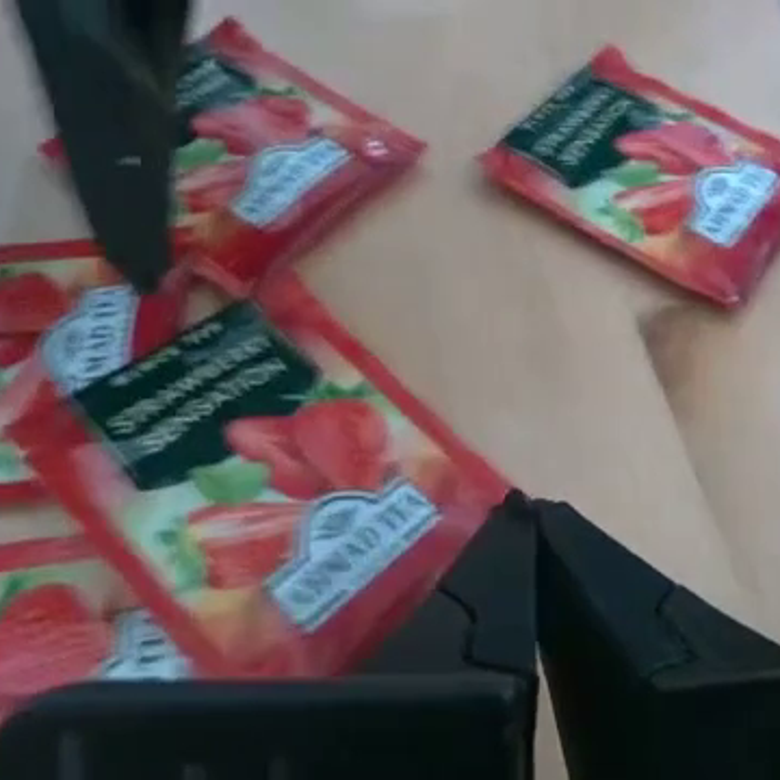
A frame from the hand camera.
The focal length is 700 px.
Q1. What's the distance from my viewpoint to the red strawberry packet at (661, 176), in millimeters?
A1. Around 179mm.

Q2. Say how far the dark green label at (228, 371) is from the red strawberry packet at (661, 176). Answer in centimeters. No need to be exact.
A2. Straight line: 12cm.

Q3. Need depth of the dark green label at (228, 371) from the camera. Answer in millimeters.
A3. Close to 143mm.

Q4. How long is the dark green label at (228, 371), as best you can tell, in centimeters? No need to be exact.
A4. I make the dark green label at (228, 371) about 4cm.

